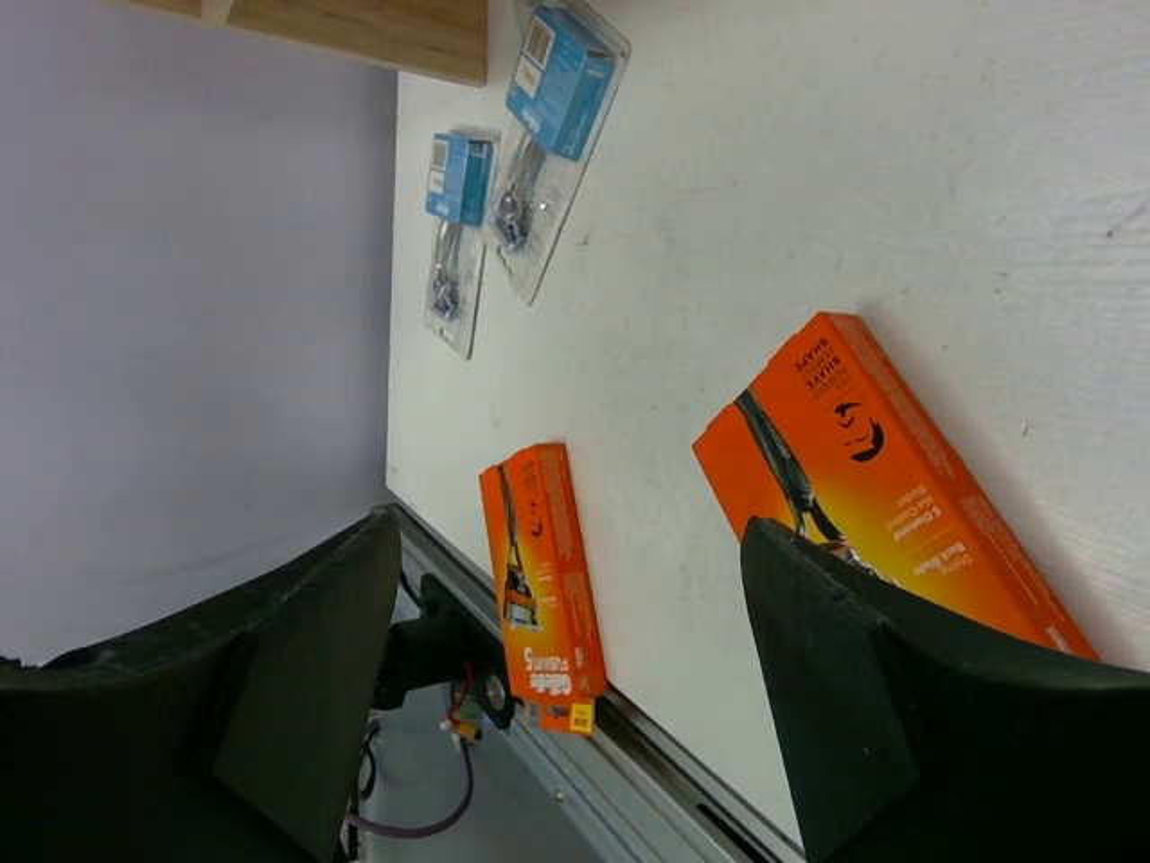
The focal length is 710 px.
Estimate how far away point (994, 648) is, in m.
0.076
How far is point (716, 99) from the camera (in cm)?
37.0
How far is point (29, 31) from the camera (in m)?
0.632
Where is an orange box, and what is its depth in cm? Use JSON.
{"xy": [552, 648], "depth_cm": 49.0}
